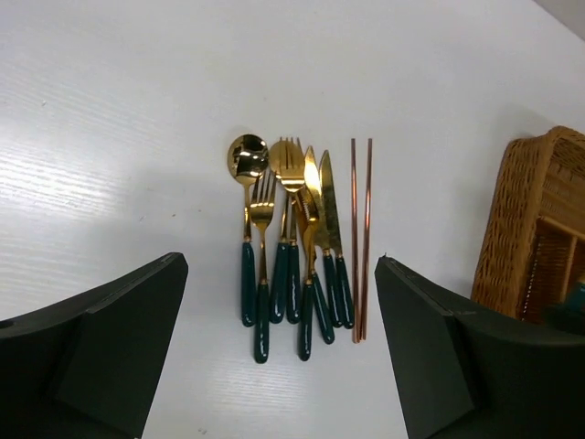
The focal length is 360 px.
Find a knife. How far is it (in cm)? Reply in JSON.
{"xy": [325, 173], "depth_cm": 38.1}
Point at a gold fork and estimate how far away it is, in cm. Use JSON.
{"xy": [265, 187], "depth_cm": 34.9}
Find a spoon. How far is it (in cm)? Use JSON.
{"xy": [249, 150], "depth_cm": 33.0}
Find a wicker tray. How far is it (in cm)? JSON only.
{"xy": [535, 283], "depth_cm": 50.6}
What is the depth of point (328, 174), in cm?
38.2
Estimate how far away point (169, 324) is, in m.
0.135
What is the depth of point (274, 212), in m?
0.361
